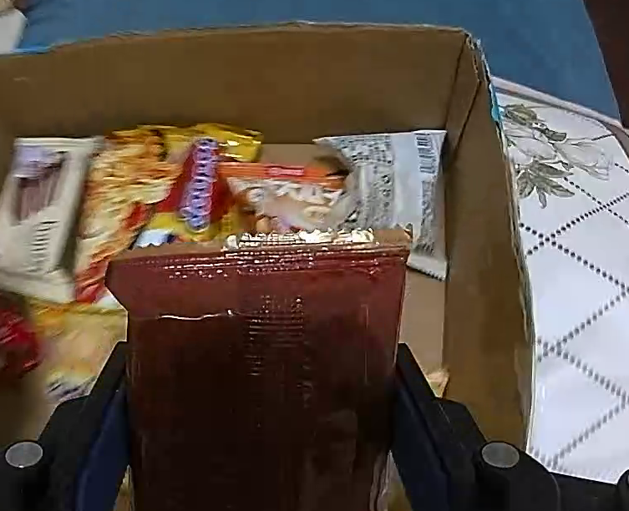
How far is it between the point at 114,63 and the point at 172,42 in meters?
0.046

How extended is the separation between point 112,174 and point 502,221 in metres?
0.244

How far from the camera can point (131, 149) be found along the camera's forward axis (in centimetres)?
33.2

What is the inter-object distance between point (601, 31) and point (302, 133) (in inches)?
59.54

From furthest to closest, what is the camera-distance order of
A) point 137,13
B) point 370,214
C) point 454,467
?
point 137,13, point 370,214, point 454,467

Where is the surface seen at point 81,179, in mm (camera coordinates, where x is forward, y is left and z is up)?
(328, 160, 51)

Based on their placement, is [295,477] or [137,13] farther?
[137,13]

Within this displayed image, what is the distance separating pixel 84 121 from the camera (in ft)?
1.108

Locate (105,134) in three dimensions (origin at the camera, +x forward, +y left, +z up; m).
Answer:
(0.346, 0.151, 0.088)

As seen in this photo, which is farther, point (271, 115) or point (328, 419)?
point (271, 115)

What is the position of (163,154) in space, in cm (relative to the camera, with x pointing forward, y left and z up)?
(32.8, 10.0, 6.7)

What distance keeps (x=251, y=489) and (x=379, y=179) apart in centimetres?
22.5

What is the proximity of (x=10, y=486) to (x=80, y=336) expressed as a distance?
21.7 centimetres

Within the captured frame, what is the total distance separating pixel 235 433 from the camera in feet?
0.322

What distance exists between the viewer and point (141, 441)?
9.6cm

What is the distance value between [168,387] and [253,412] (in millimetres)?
18

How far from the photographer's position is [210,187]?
1.032 feet

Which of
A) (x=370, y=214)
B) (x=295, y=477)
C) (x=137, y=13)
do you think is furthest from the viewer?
(x=137, y=13)

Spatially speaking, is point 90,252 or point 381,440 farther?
point 90,252

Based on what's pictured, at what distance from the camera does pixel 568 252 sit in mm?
308

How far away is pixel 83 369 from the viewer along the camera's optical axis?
25.5 cm

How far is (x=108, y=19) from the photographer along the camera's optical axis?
95.9 centimetres

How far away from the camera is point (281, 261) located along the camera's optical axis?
10.2 cm
